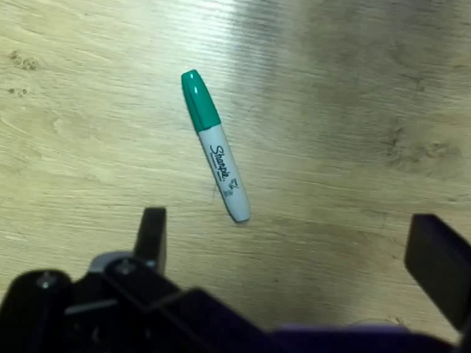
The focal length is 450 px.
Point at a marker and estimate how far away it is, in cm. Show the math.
Location: (217, 145)
Edges: (188, 71), (243, 222)
Apparent size = √((243 - 188)² + (222 - 71)²) = 161 px
True size ≈ 14.1 cm
Depth = focal length · true size / apparent size = 450 · 14.1 / 161 = 39.4 cm
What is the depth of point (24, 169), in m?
0.420
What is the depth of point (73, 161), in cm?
41.7
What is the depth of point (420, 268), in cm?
15.1
